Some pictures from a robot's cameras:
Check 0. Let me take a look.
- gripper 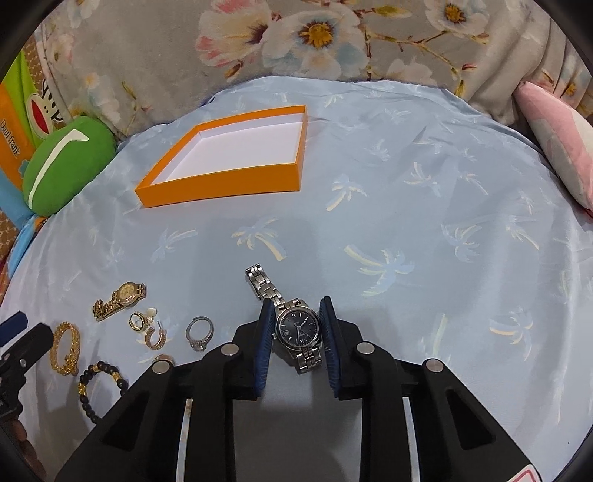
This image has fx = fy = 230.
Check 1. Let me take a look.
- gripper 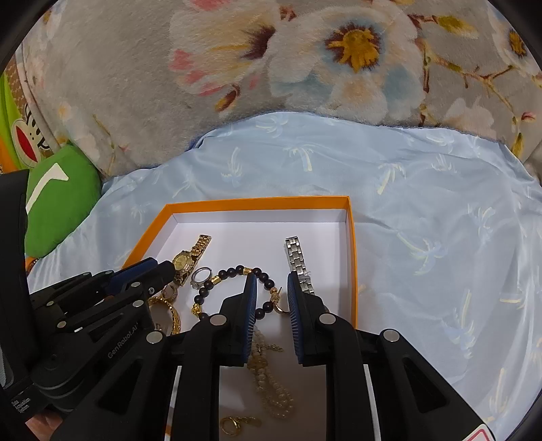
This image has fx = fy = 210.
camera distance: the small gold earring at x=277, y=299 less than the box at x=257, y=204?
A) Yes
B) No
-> A
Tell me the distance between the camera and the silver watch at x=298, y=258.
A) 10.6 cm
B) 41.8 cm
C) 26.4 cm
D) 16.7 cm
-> D
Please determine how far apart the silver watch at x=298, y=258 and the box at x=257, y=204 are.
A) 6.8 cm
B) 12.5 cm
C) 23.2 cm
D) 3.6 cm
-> A
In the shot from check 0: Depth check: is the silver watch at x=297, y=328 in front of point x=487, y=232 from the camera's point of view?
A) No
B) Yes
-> B
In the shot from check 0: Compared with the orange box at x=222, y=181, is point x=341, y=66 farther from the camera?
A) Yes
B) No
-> A
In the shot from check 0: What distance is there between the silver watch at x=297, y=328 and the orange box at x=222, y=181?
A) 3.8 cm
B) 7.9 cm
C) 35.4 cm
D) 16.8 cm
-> D
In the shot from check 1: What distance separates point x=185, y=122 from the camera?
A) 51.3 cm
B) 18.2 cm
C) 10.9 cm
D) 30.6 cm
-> D
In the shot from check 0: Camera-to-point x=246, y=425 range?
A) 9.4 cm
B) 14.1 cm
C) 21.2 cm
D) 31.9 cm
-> A
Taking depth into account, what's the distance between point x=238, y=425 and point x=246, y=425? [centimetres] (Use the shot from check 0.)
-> 0.5 cm.
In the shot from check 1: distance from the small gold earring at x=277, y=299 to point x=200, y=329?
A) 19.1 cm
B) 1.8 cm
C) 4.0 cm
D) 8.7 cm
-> D
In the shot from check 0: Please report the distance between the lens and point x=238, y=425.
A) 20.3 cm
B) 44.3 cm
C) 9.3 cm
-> C
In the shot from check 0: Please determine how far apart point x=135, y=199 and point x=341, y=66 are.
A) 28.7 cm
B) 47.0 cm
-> B
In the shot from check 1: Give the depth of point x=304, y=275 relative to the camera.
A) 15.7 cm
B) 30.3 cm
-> A
